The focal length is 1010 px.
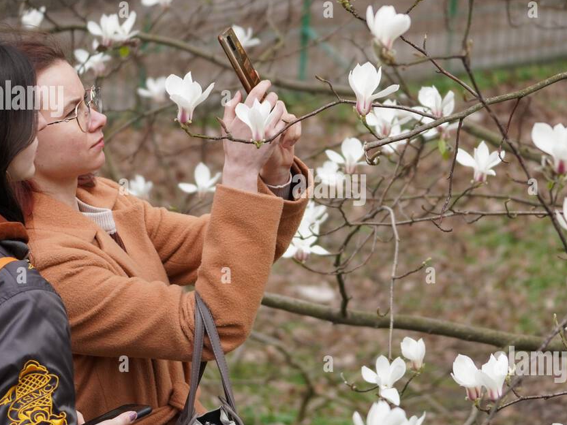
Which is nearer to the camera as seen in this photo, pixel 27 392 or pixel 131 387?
pixel 27 392

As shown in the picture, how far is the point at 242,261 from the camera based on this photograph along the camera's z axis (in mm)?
1905

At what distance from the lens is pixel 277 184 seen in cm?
209

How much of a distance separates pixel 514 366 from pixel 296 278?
4.82 metres

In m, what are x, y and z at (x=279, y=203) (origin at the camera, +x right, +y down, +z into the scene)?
(-0.01, -0.02, 1.94)

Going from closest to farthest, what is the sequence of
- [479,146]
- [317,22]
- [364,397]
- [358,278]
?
[479,146], [364,397], [358,278], [317,22]

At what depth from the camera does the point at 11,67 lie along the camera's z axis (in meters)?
1.81

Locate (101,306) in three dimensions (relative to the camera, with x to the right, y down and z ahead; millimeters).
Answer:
(-329, 171, 1855)

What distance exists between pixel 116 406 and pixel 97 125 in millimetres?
552

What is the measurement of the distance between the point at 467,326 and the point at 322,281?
372cm

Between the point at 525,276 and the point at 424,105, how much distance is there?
4.06 m

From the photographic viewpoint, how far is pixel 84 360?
6.53 feet

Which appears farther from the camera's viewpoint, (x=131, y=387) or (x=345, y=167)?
(x=345, y=167)

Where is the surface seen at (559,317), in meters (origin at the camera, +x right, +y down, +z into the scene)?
(1.66, 0.63, 6.00)

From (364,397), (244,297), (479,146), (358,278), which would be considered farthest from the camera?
(358,278)

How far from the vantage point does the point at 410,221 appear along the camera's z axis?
2657 mm

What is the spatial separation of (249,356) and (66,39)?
6.86 feet

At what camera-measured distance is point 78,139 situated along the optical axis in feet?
6.48

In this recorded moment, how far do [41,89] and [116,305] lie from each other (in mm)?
436

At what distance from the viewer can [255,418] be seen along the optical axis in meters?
5.29

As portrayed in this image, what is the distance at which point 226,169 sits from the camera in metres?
1.96

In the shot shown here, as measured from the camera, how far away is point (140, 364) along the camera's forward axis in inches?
80.6

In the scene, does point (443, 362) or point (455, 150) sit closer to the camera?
point (455, 150)
